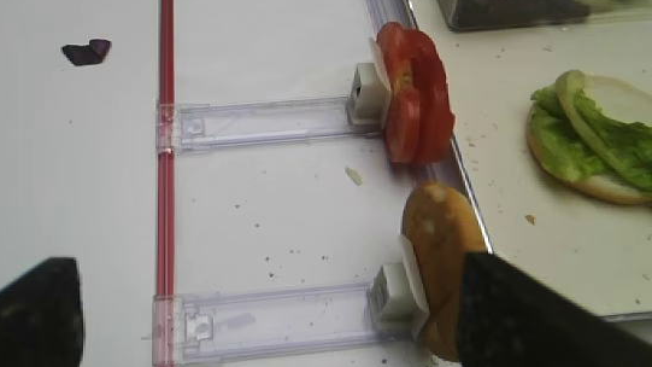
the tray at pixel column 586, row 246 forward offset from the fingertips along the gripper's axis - 20 centimetres
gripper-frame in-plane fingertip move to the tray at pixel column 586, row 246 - Right: 19 centimetres and down: 11 centimetres
